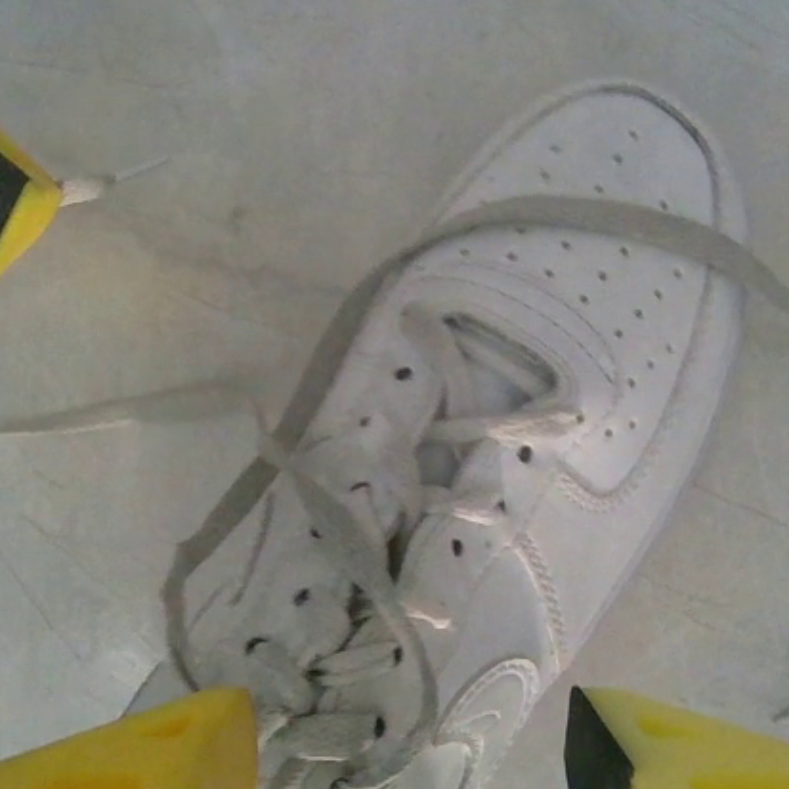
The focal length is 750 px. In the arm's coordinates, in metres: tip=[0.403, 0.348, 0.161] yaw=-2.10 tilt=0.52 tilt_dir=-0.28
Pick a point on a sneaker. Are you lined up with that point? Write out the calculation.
Sneaker: pixel (478, 474)
Going straight down, the gripper lands at: (453, 627)
Error right in the picture: about 0.005 m
Error up in the picture: about 0.032 m
Picture right, in the arm's axes = (cos(yaw), sin(yaw)) = (cos(-2.10), sin(-2.10)) = (-0.505, -0.863)
Picture up, in the arm's axes = (-sin(yaw), cos(yaw)) = (0.863, -0.505)
Move = error right * picture right + error up * picture up = 0.005 * (-0.505, -0.863) + 0.032 * (0.863, -0.505) = (0.025, -0.020) m
Target = tip + move = (0.403, 0.348) + (0.025, -0.020) = (0.428, 0.328) m
Distance to move = sqrt(0.025^2 + (-0.020)^2) = 0.032 m
Lined up (within 0.02 m)? 0.032 >= 0.02, so no
